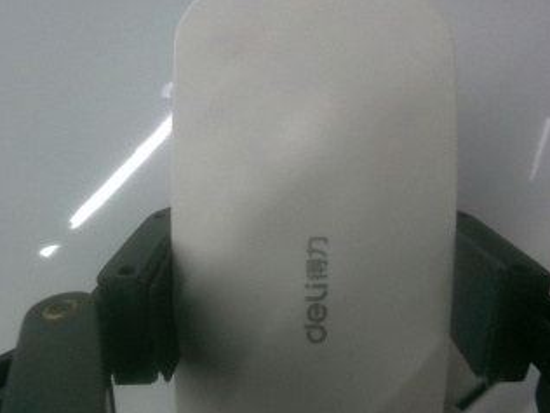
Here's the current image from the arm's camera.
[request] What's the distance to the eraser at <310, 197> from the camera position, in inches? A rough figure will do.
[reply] 3
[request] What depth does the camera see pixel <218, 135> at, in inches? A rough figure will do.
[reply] 3
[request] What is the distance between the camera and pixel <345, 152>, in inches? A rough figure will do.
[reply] 3
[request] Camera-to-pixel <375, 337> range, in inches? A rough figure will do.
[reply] 3
